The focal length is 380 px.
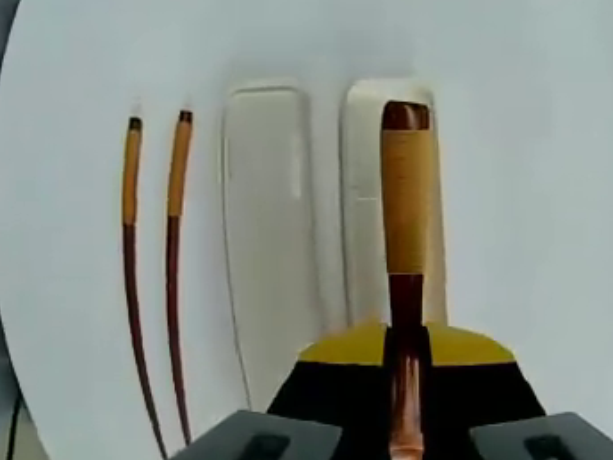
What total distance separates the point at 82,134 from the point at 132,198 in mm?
61

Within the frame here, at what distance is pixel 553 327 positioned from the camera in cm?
21.1

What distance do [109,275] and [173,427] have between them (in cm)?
10.4

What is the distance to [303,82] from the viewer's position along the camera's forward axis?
0.21 m

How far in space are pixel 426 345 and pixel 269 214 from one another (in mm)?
134

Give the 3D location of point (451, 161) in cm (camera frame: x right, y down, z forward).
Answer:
(8.7, -4.1, 21.2)

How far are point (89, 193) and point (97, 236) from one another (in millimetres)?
27

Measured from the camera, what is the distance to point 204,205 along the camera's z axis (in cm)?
21.5

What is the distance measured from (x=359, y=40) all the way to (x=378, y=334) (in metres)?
0.18

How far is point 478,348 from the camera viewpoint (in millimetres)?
90

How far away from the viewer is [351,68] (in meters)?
0.21

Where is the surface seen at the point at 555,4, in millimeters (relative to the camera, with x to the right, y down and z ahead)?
(190, -175, 210)

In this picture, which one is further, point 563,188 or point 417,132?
point 563,188

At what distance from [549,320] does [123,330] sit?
10.88 inches

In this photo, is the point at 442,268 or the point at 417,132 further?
the point at 442,268

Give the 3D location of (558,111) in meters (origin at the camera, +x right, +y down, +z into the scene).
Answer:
(0.173, -0.079, 0.210)

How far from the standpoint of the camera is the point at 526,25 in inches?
8.29

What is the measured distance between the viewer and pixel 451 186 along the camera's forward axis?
212 mm

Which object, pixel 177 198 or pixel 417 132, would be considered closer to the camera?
pixel 417 132

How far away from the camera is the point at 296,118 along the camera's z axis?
0.699ft

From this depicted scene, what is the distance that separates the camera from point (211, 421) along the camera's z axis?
21.7 cm
